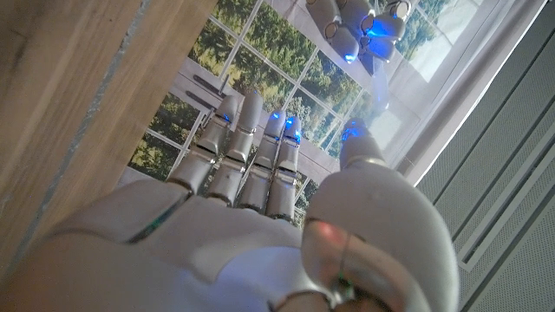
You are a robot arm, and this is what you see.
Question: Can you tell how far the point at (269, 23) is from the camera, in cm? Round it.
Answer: roughly 54 centimetres

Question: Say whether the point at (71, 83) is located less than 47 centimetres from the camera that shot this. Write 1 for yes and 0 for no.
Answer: 1

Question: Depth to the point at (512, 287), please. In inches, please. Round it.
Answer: roughly 34 inches

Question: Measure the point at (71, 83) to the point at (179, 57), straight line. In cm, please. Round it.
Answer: roughly 29 centimetres

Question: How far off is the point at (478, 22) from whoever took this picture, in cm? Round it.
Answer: roughly 65 centimetres

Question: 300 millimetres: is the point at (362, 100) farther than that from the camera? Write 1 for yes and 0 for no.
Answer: 1

